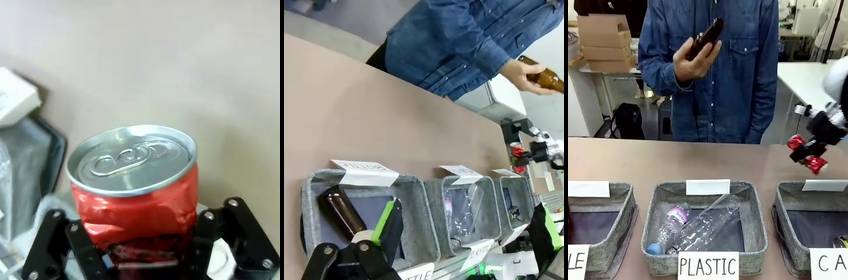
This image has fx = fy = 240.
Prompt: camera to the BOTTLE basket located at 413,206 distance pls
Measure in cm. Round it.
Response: 60

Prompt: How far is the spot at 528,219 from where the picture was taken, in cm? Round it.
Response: 106

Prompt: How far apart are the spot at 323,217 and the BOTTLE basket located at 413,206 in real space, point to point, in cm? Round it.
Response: 23

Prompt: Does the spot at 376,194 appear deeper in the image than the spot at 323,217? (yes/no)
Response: yes

